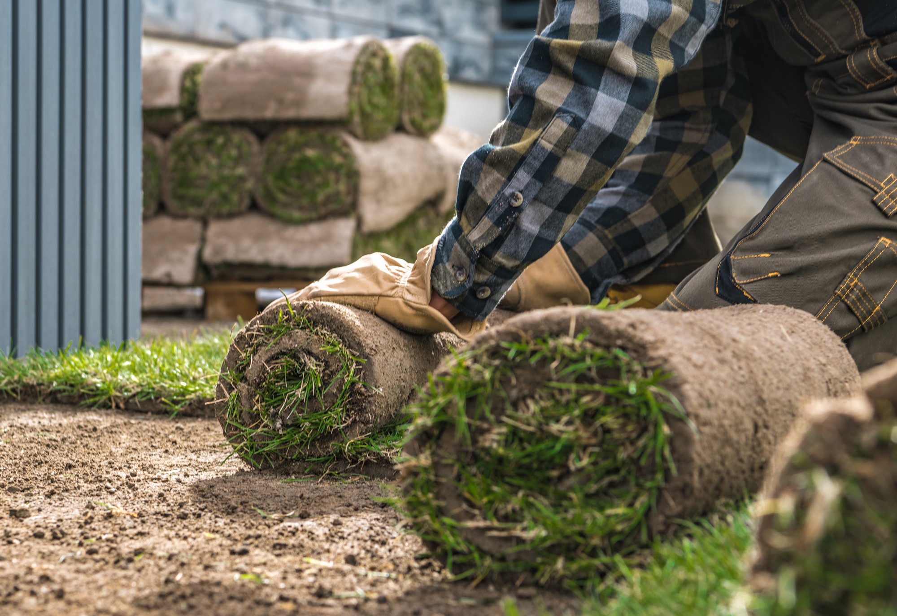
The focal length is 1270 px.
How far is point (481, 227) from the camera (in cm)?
120.0
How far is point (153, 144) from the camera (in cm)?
300.4
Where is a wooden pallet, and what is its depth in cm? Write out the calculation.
Pixel: (240, 297)
Endpoints: (205, 305), (310, 280)
Span in the image = √((310 - 205)² + (305 - 280)²) = 108 px
True span ≈ 25.4 cm
Distance = focal length × true span / span in the image = 1270 × 25.4 / 108 = 298.7 cm
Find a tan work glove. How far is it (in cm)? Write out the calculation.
Pixel: (388, 294)
Endpoints: (273, 303), (483, 321)
Span in the image = √((483 - 273)² + (321 - 303)²) = 211 px
True span ≈ 21.8 cm
Distance = focal length × true span / span in the image = 1270 × 21.8 / 211 = 131.2 cm
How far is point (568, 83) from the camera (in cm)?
117.4
